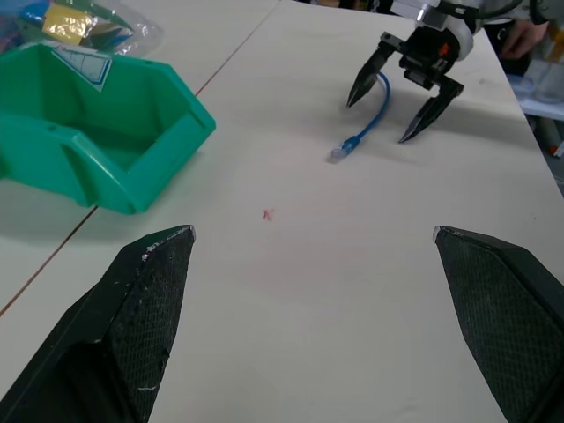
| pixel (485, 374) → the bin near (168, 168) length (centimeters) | 24.0 |
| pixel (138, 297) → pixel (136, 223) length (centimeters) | 21.2 |
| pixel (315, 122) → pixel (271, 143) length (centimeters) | 6.1 |
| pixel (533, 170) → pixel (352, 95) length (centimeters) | 19.4 |
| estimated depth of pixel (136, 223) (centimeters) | 26.1 |
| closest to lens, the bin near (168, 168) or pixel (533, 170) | bin near (168, 168) |
